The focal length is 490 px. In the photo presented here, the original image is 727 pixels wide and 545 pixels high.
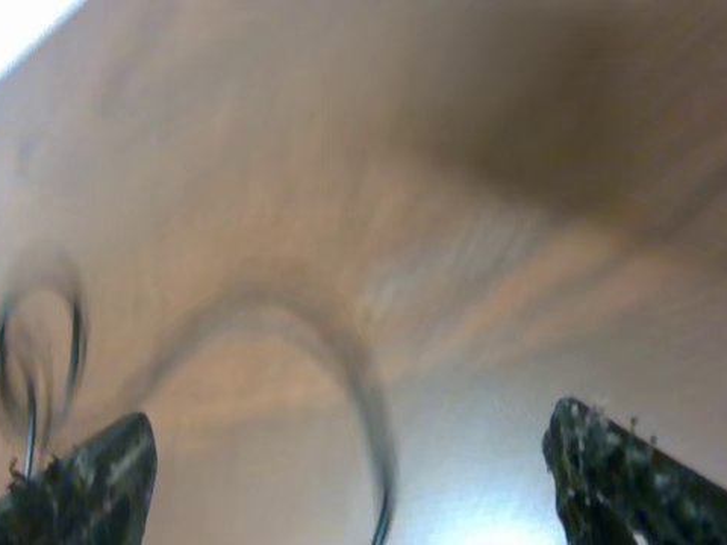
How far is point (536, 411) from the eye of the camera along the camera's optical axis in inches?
7.98

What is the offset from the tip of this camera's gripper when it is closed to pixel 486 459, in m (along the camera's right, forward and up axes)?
(0.057, 0.114, -0.044)

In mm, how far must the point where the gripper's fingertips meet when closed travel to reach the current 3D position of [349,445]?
149

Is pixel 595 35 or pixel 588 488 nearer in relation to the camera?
pixel 588 488

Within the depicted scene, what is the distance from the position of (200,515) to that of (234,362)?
89mm

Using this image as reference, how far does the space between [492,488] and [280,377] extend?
0.370 feet

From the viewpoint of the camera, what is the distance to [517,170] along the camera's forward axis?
0.211 meters

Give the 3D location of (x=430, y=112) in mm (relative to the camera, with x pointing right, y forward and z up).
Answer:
(31, 228, 74)

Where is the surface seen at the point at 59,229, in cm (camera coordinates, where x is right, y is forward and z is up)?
(-21.5, 33.5, 3.1)

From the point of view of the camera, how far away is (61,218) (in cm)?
33.6

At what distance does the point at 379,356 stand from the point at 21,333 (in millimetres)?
283

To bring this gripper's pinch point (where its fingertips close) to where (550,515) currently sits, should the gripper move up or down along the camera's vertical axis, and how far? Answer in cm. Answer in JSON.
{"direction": "down", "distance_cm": 6.2}

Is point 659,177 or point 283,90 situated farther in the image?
point 283,90

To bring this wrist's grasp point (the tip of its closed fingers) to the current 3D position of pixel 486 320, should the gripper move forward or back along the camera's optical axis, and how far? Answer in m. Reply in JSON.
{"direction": "forward", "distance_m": 0.118}

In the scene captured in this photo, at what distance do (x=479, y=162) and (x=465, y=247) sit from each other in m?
0.038

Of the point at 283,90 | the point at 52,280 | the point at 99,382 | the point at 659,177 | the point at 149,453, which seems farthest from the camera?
the point at 52,280

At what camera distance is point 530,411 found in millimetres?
203

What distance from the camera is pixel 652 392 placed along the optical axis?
0.187 meters

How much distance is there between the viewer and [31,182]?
1.156 feet

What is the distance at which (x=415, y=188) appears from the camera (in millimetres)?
229

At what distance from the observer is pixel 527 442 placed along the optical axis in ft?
0.667

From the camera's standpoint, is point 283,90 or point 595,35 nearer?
point 595,35

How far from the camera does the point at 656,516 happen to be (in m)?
0.065

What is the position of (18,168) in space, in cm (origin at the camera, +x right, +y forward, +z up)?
(-26.3, 36.0, 7.9)

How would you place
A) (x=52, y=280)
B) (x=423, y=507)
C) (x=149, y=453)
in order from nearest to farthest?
1. (x=149, y=453)
2. (x=423, y=507)
3. (x=52, y=280)

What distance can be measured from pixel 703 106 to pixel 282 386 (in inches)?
8.52

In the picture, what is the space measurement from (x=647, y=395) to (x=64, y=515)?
0.192 metres
